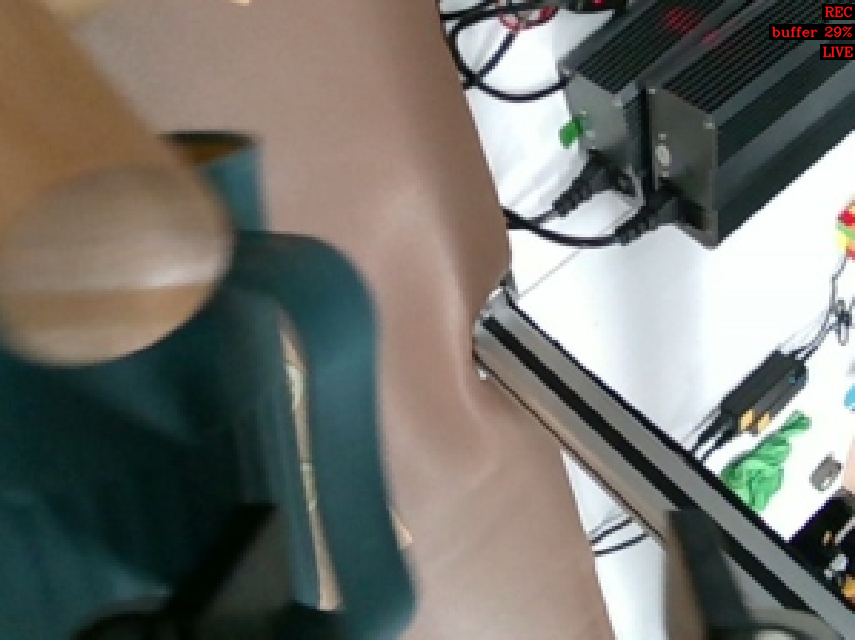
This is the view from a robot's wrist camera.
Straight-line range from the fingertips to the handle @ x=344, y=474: 4.1 cm.
